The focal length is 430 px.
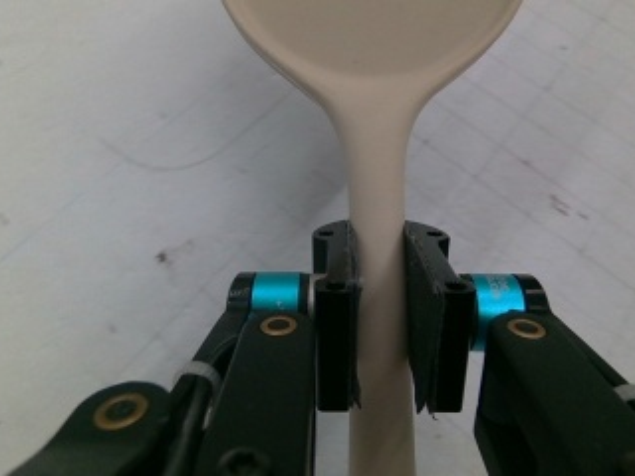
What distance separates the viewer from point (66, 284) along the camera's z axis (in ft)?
0.457

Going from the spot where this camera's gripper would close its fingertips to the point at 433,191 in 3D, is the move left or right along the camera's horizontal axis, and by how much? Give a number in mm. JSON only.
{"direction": "right", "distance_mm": 28}

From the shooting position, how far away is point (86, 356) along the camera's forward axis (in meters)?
0.131

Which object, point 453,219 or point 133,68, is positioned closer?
point 453,219

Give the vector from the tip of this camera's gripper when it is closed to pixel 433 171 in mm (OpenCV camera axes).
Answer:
(29, -32, 50)

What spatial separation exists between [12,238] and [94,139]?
0.145 ft

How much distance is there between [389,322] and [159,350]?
0.254 ft

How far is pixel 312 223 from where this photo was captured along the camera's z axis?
0.151m

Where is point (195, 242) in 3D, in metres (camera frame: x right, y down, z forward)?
(-0.041, 0.002, 0.146)

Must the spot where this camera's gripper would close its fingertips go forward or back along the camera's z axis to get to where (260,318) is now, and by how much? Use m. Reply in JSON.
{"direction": "back", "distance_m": 0.040}

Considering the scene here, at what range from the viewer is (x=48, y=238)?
0.476 feet

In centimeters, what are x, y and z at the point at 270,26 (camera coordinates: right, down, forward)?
(-1.1, -4.9, 10.0)

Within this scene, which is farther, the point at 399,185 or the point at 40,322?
the point at 40,322

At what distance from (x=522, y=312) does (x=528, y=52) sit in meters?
0.164

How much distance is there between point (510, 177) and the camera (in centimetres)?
16.3

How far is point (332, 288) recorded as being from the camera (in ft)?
0.248

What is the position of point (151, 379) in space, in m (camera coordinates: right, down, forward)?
(-0.049, 0.042, 0.129)

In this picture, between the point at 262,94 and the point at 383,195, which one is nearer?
the point at 383,195

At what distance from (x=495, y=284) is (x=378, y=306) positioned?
0.025m

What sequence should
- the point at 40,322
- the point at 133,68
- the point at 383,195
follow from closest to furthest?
the point at 383,195
the point at 40,322
the point at 133,68

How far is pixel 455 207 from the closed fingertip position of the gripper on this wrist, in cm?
6.0

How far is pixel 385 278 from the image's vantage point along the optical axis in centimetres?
9.3

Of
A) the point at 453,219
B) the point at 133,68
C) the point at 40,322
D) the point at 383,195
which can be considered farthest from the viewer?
the point at 133,68

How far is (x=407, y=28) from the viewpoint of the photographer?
0.103m

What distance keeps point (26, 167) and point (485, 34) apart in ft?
0.510

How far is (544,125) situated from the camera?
174 millimetres

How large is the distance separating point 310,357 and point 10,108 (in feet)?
0.550
